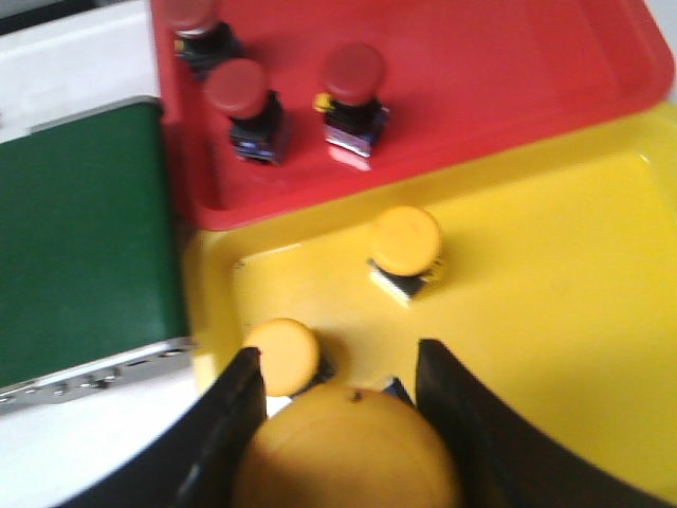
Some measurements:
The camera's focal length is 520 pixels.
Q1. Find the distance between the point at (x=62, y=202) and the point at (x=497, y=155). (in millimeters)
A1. ~261 mm

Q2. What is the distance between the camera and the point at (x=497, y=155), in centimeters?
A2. ~32.6 cm

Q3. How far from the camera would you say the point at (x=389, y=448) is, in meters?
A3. ~0.084 m

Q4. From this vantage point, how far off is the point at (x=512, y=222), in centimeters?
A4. ~34.0 cm

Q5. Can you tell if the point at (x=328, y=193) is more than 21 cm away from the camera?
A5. yes

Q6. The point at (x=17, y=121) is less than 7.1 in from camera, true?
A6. no

